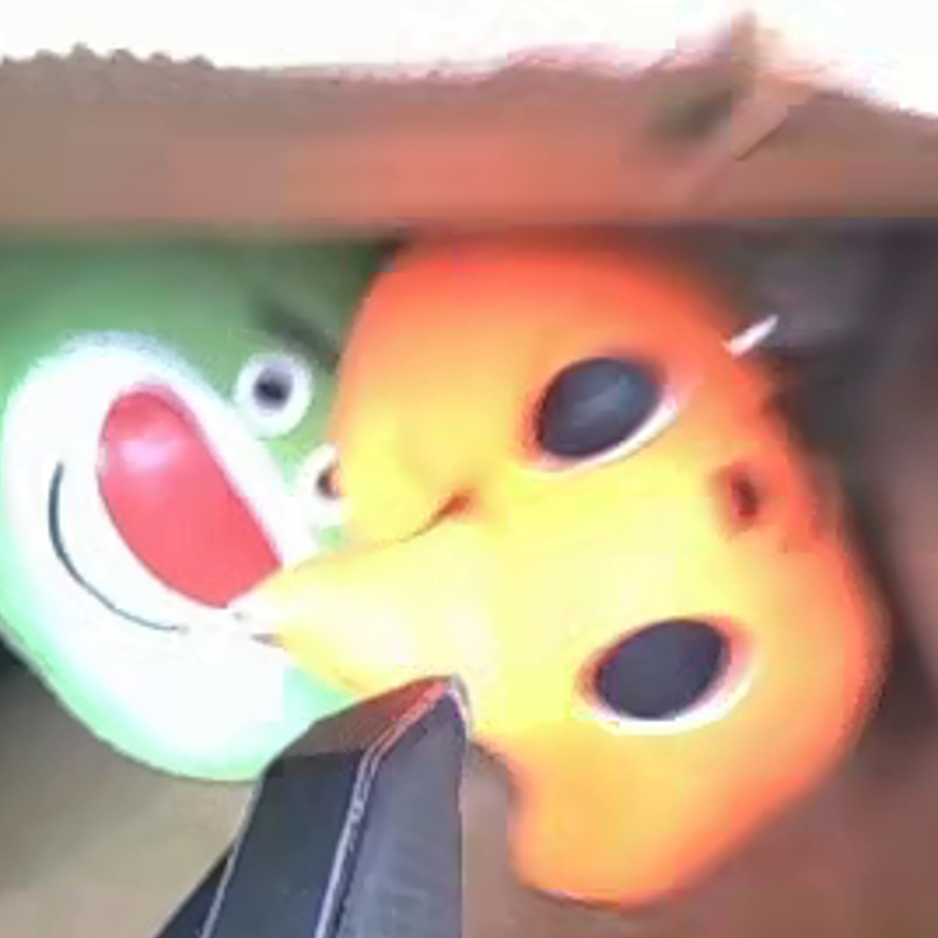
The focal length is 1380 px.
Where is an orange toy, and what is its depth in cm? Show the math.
Location: (593, 519)
Opposite edges: (351, 334), (822, 774)
Size in the image = √((822 - 351)² + (774 - 334)²) = 645 px
Actual size ≈ 8.2 cm
Distance from the camera = focal length · actual size / size in the image = 1380 · 8.2 / 645 = 17.5 cm
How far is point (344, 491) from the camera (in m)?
0.177
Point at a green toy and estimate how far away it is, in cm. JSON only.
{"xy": [96, 414], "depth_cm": 17.4}
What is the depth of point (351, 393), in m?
0.173
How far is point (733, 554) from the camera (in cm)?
16.8
